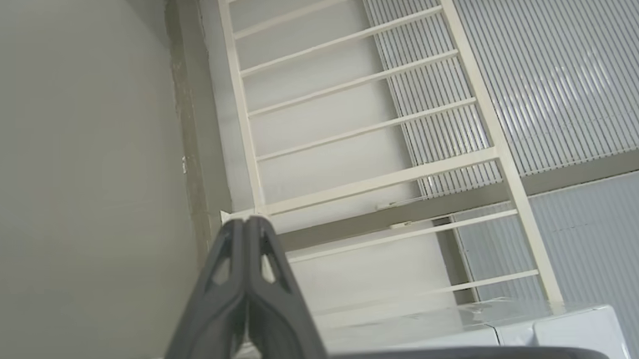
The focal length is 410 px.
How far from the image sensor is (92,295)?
757 mm

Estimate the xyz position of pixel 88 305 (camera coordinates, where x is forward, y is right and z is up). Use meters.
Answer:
(0.737, -0.446, -0.247)

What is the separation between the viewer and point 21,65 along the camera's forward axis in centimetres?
71.6

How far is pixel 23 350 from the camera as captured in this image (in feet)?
1.893

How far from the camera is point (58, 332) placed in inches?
25.65

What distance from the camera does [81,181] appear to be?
806 millimetres

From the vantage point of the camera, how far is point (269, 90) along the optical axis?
1386mm

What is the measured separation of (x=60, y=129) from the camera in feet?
2.574

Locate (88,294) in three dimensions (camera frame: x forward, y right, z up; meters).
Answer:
(0.745, -0.451, -0.229)

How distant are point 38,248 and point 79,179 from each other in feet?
0.639

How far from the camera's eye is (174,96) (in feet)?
4.561

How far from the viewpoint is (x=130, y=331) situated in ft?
2.766

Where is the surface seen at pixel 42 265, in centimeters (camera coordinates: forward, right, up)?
(65.2, -48.5, -15.4)
